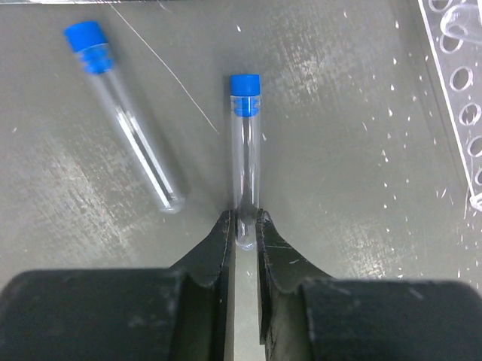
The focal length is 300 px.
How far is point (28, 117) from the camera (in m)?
0.12
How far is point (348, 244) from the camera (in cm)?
16.8
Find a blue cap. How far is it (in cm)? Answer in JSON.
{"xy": [245, 84], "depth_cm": 12.2}
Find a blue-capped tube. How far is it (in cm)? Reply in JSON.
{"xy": [86, 37], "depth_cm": 11.3}
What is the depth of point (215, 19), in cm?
12.1
